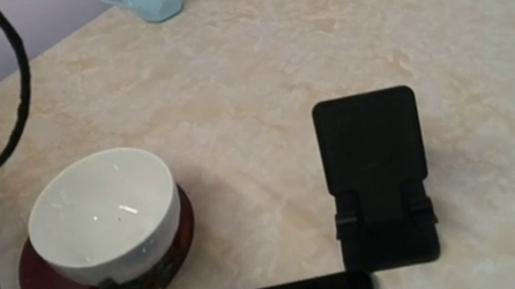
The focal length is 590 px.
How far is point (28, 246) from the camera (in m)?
0.494
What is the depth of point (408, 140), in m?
0.376
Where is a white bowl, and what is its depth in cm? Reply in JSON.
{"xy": [105, 219], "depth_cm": 48.4}
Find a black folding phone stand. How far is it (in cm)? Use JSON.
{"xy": [368, 135], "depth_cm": 38.2}
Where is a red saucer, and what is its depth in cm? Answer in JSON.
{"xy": [40, 282], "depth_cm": 45.9}
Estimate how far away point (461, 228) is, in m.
0.402
